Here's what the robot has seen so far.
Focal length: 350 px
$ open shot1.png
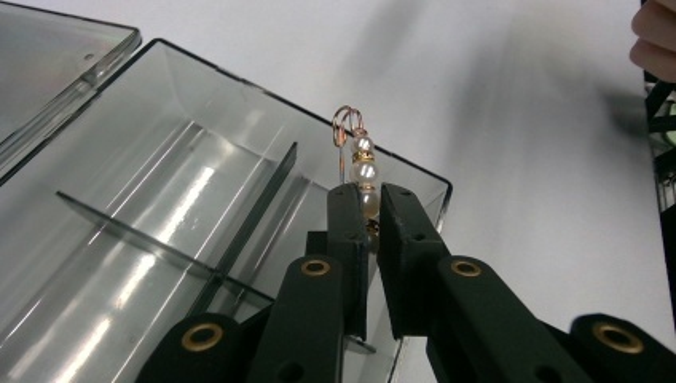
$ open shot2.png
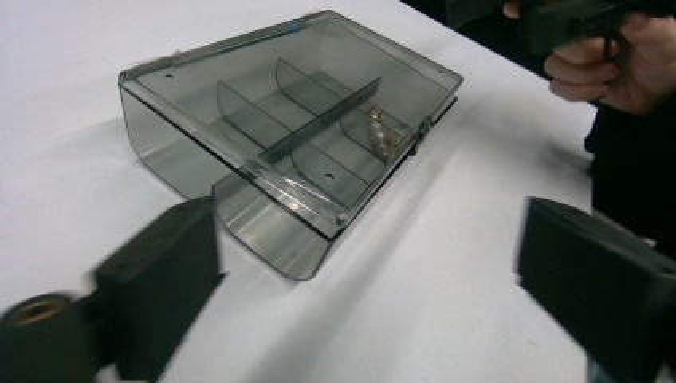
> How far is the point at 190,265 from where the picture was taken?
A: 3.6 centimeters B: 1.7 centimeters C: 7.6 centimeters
C
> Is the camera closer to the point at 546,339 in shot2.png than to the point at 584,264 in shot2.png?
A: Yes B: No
B
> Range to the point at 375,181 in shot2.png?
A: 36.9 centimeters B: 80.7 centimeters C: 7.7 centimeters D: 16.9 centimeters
D
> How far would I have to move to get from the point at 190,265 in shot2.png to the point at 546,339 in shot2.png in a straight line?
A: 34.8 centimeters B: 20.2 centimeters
B
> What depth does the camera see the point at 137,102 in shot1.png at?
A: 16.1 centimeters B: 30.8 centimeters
A
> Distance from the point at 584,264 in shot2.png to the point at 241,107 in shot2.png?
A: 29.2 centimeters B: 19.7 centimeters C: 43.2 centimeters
B
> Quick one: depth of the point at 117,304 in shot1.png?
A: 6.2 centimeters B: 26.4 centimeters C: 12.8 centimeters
C
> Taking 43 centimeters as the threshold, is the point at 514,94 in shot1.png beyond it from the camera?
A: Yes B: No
B
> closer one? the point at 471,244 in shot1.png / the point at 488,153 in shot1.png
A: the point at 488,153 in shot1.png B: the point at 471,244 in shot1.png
B
